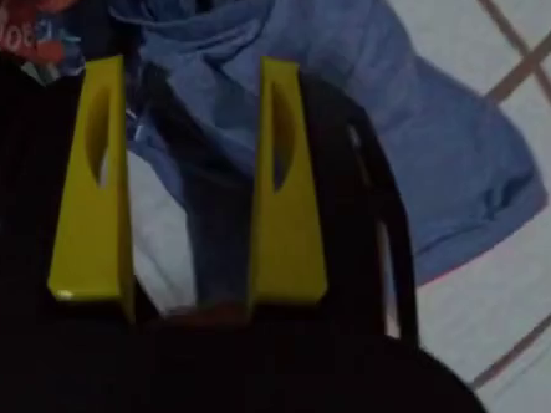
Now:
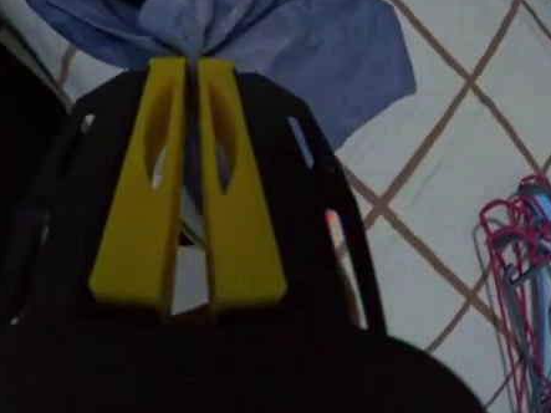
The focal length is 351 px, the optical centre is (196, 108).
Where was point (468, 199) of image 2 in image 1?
out of view
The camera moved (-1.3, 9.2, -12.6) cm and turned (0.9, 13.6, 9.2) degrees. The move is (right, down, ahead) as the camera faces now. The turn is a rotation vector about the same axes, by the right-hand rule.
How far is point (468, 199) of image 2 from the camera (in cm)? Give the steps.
Same point in image 1: out of view, so can't triangulate
Estimated depth ~ 32.4 cm
